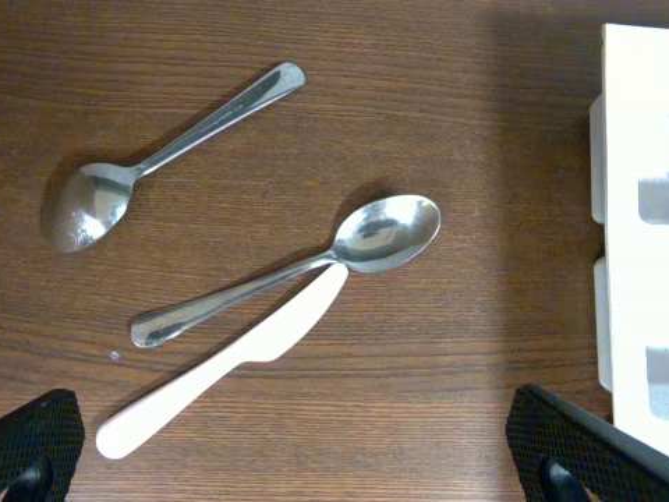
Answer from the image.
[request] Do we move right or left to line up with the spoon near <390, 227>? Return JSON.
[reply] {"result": "right"}
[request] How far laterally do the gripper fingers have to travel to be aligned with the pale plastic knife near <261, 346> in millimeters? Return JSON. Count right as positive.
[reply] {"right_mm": -22}
